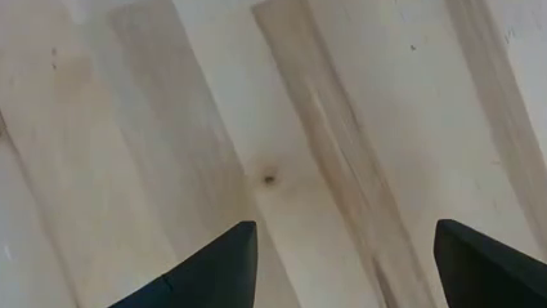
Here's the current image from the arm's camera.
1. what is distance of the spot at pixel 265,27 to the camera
Approximately 18.9 centimeters.
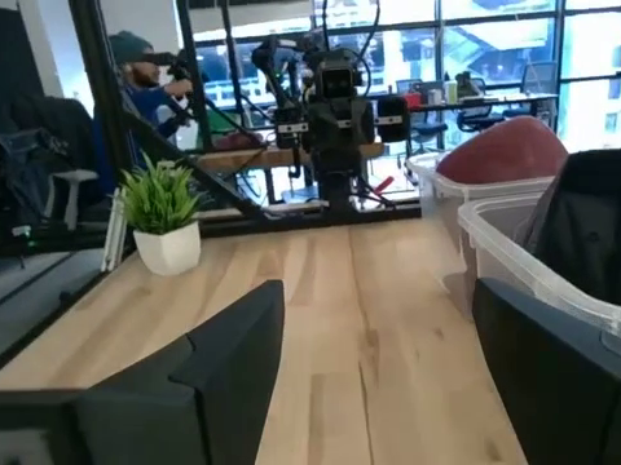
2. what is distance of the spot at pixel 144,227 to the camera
Approximately 61.8 centimeters.
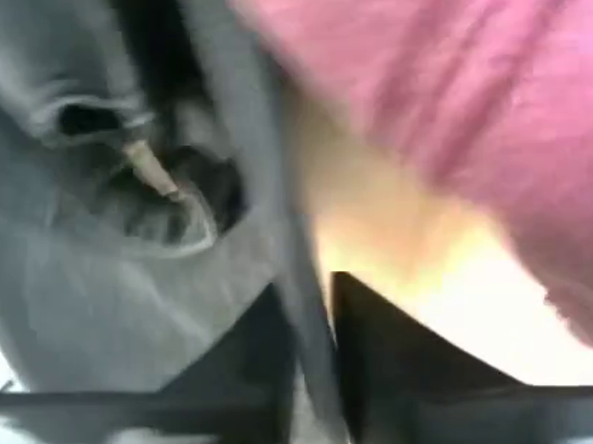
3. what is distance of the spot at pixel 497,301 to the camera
Approximately 12.5 centimeters.
